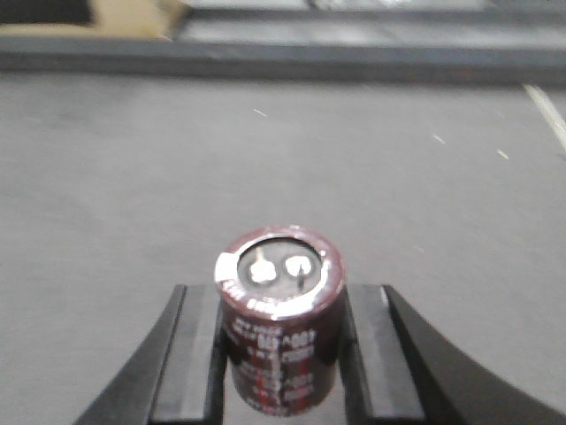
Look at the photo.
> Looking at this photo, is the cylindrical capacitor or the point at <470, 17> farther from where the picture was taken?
The point at <470, 17>.
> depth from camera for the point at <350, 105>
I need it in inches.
~31.0 in.
